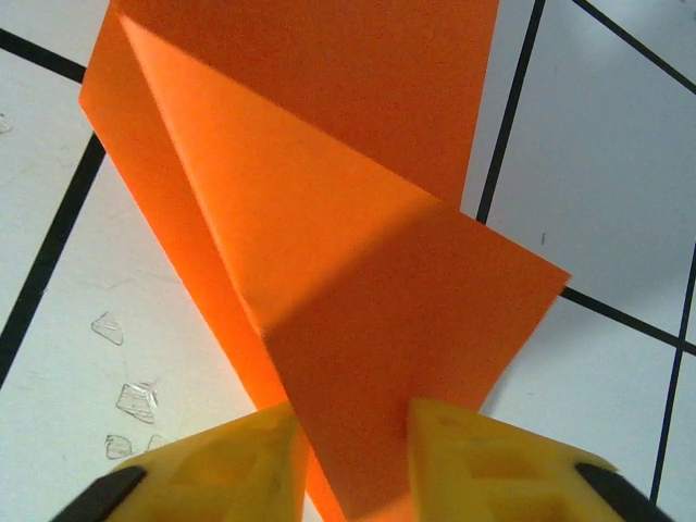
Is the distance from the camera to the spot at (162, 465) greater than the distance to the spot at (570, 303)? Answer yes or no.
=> No
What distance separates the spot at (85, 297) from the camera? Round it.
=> 9 centimeters
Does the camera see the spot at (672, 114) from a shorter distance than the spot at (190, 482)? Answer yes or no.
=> No
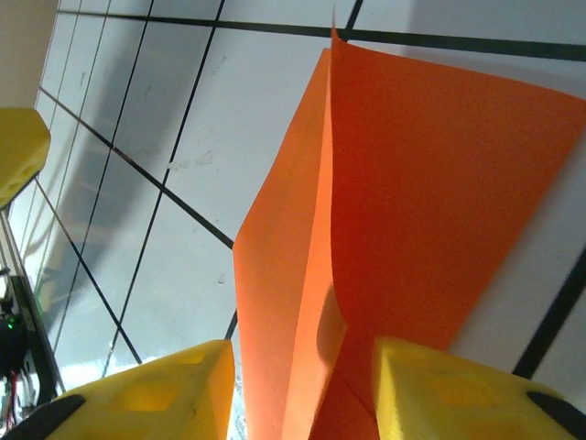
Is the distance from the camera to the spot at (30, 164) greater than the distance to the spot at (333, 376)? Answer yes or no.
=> Yes
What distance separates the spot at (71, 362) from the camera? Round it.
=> 30 centimeters
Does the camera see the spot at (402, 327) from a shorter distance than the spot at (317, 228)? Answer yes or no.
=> Yes
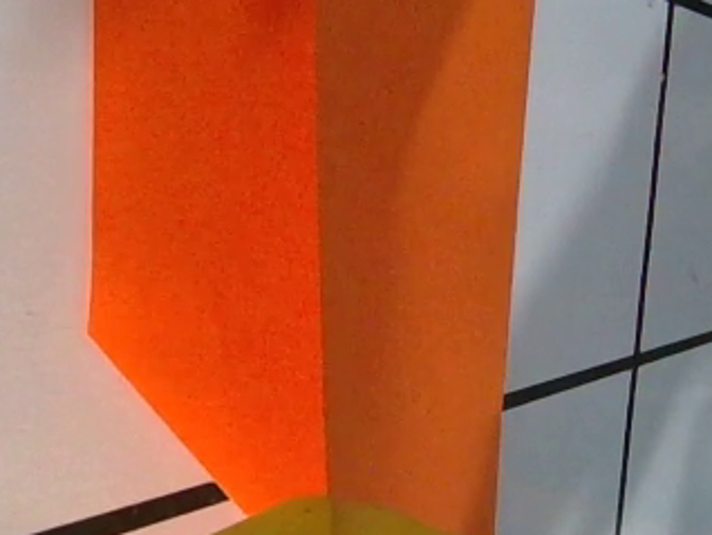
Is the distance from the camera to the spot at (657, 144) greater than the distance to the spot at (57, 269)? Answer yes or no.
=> Yes
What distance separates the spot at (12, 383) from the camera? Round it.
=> 11 centimeters
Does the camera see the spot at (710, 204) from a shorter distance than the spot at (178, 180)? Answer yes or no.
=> No
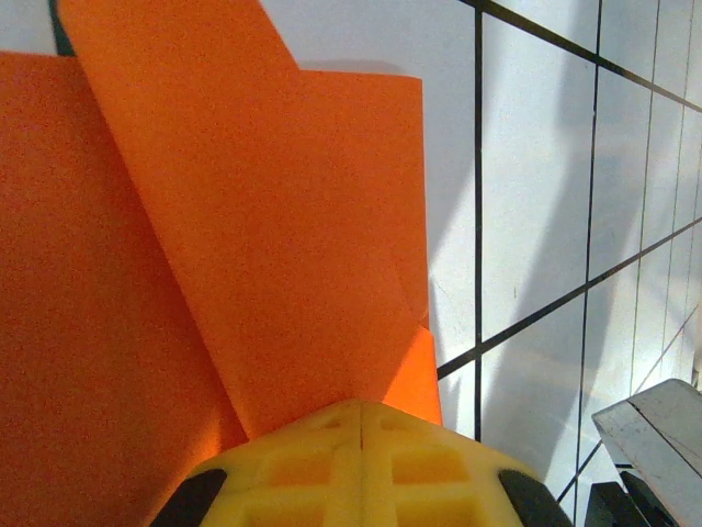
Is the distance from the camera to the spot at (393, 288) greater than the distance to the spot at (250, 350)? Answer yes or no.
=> Yes
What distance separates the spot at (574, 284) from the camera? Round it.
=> 19 centimeters
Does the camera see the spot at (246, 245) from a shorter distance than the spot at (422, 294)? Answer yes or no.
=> Yes
